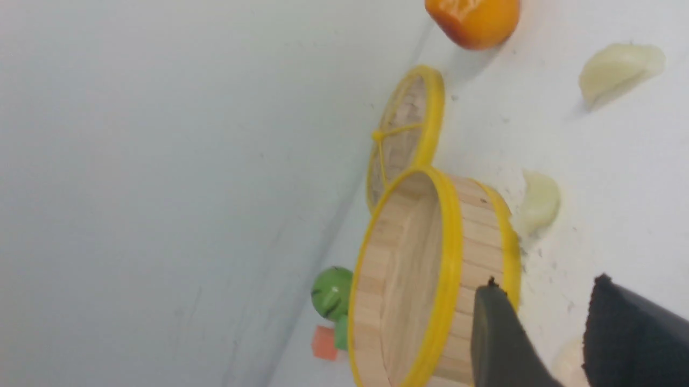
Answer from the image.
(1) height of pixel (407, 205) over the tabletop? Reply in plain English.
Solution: It's 3.3 cm up.
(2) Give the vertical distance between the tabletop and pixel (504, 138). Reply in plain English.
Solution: It's 0.0 cm up.
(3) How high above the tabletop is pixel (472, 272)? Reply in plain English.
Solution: Its height is 4.0 cm.
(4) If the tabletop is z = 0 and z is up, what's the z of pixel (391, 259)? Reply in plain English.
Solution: It's 2.7 cm up.
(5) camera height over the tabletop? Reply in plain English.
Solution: The camera is at 24.1 cm.
